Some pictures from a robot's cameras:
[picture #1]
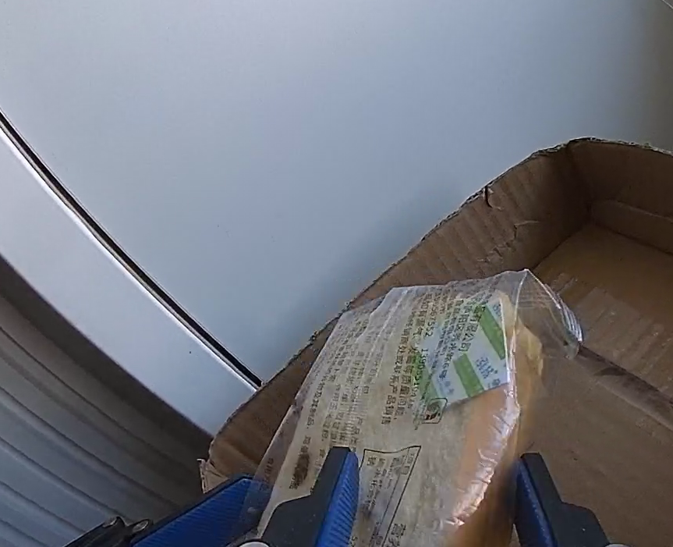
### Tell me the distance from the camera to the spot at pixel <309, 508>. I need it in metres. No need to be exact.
0.09 m

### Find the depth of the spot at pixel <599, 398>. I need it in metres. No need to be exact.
0.18 m

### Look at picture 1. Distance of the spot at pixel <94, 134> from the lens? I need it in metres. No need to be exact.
0.20 m

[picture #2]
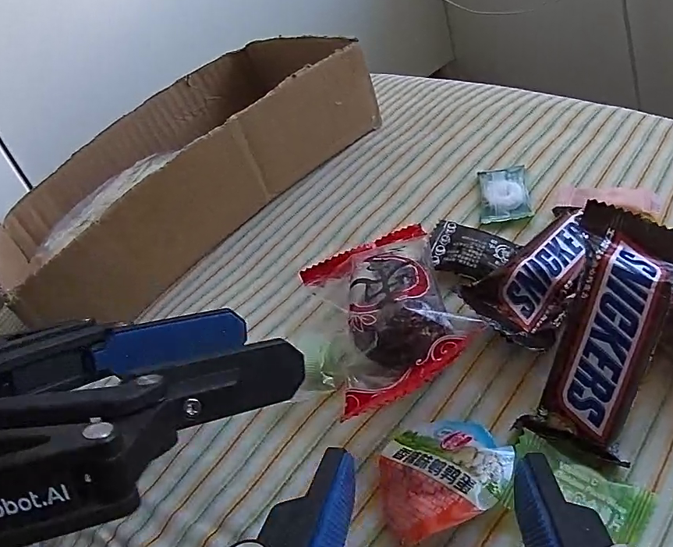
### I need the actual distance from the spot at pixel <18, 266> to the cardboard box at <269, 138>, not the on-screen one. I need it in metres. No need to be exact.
0.20 m

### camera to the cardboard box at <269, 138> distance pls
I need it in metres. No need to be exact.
0.26 m

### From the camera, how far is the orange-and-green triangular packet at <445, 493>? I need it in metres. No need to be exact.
0.11 m

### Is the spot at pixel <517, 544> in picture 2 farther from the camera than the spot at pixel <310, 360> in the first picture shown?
no

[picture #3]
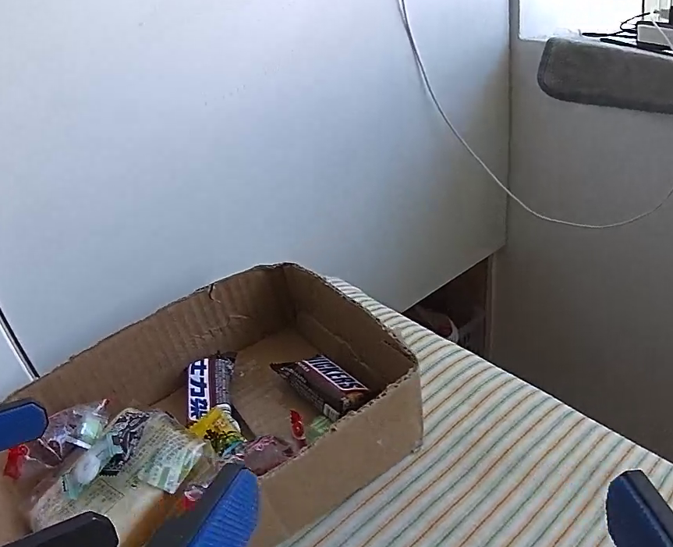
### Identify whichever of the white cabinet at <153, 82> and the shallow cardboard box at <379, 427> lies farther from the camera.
the white cabinet

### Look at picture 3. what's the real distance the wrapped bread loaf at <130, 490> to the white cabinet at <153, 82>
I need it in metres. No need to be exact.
0.27 m

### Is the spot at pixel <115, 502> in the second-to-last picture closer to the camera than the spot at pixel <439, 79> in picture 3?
yes

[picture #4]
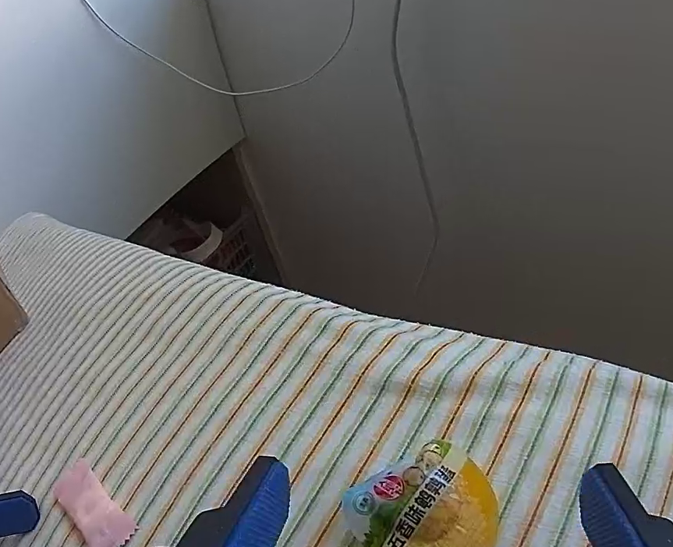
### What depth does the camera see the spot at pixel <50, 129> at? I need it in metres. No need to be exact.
0.45 m

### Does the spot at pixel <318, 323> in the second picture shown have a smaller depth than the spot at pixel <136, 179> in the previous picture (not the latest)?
yes

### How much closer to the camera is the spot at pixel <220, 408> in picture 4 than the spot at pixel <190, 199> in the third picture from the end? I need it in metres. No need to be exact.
0.06 m

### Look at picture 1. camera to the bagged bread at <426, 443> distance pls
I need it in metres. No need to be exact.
0.11 m

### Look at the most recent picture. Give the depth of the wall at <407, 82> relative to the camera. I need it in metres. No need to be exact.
0.49 m

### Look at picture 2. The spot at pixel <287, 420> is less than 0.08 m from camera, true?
no

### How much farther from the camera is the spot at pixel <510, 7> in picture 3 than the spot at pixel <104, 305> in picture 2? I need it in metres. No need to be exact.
0.29 m

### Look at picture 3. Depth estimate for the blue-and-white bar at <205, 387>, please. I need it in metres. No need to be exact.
0.30 m

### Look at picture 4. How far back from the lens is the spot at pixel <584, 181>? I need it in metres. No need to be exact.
0.44 m

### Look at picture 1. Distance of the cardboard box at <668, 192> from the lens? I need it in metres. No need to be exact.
0.19 m

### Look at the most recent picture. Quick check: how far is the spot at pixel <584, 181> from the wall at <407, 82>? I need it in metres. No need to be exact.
0.21 m

